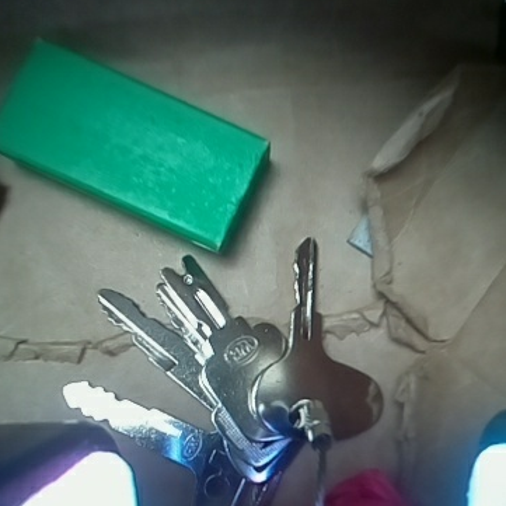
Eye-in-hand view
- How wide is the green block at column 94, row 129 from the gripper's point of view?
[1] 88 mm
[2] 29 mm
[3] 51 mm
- [2] 29 mm
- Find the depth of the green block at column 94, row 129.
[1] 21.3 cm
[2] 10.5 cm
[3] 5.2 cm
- [2] 10.5 cm
